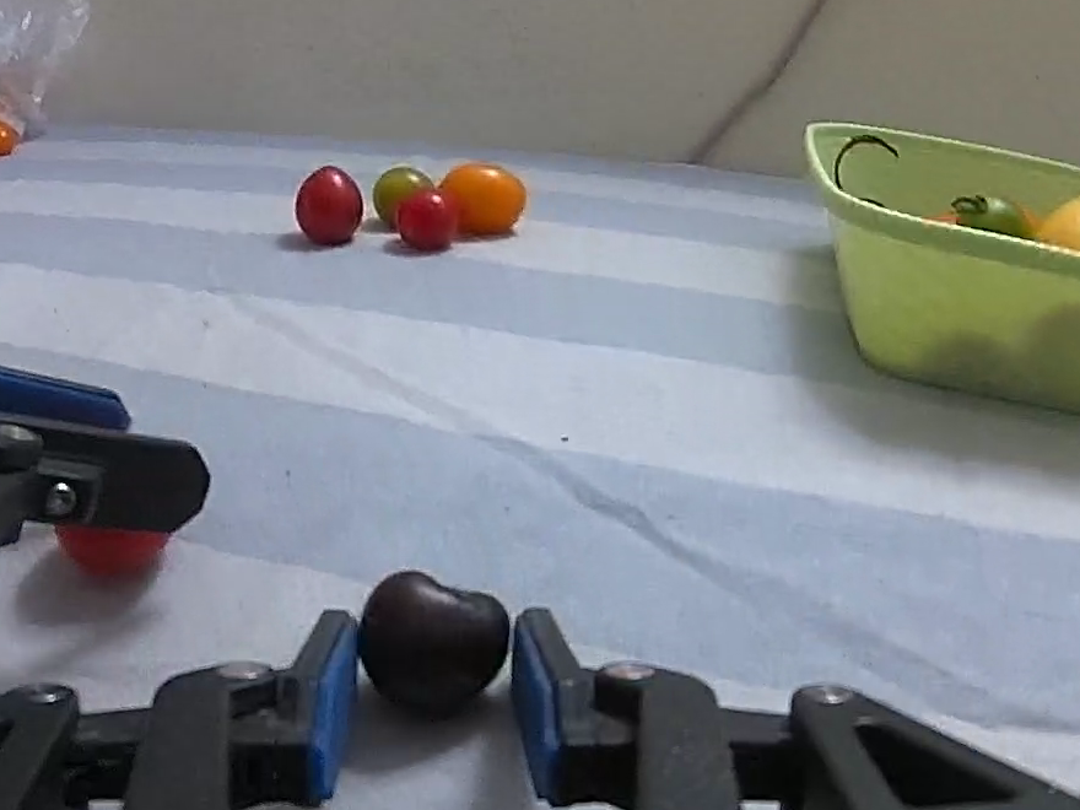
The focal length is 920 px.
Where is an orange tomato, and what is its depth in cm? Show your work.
Location: (487, 195)
Endpoints: (468, 162), (506, 232)
Size in pixels = sqrt((506 - 468)^2 + (232 - 162)^2) = 80 px
True size: about 3.4 cm
Depth = focal length * true size / size in pixels = 920 * 3.4 / 80 = 39.1 cm
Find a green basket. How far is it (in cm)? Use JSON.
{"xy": [951, 306], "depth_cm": 23.2}
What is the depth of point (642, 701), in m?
0.10
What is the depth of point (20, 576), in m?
0.19
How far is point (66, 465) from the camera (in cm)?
14.2
